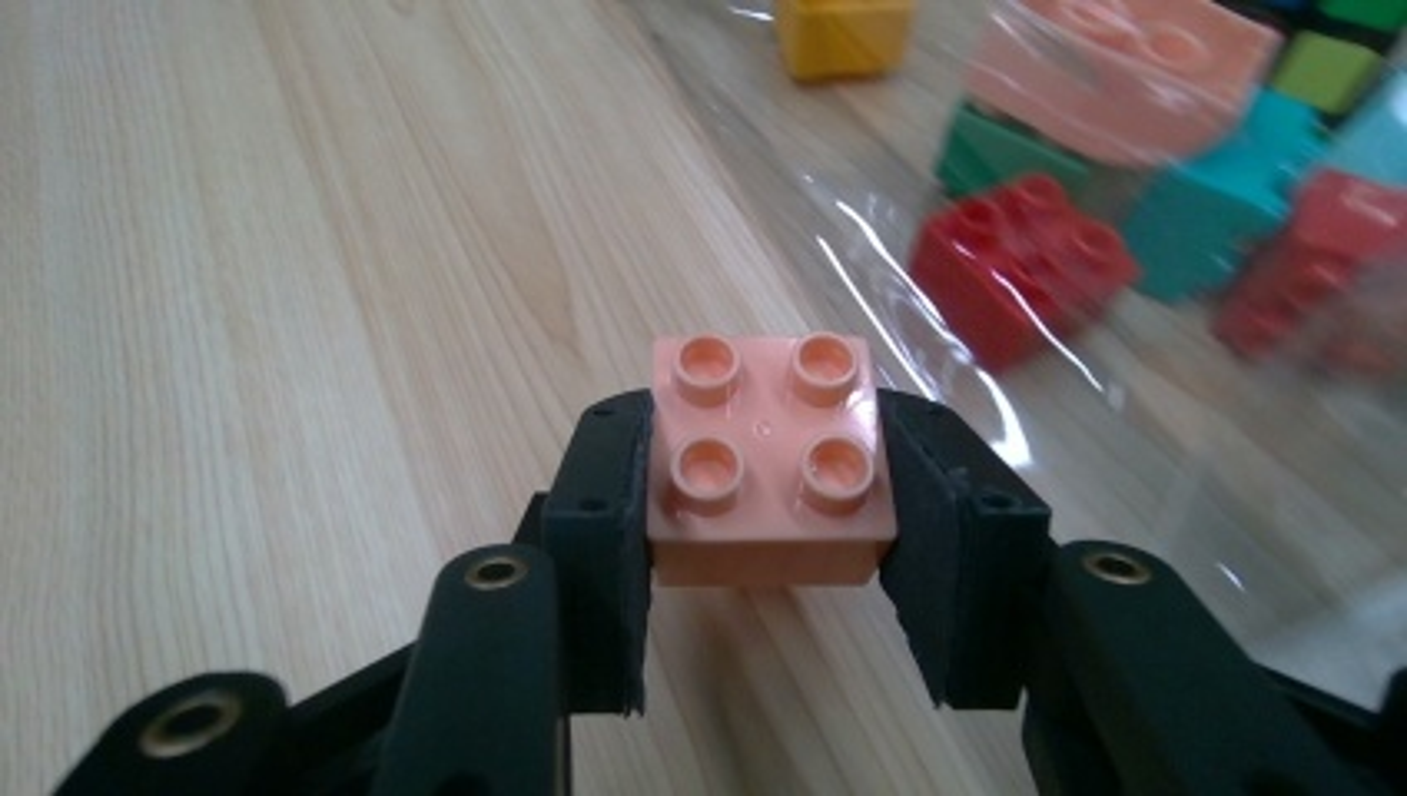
[request] If my eyes are on the green brick seen at 993,150 and I'm where the camera is, should I glance right or left to spot the teal brick seen at 1206,207?
[reply] right
[request] From the camera's view, which side of the green brick seen at 993,150 should you push, left or right, to slide it toward the pink brick seen at 764,459?
[reply] right
[request] Is the x-value of the teal brick seen at 1206,207 larger than that of the yellow brick seen at 841,34 in the image?
[reply] yes
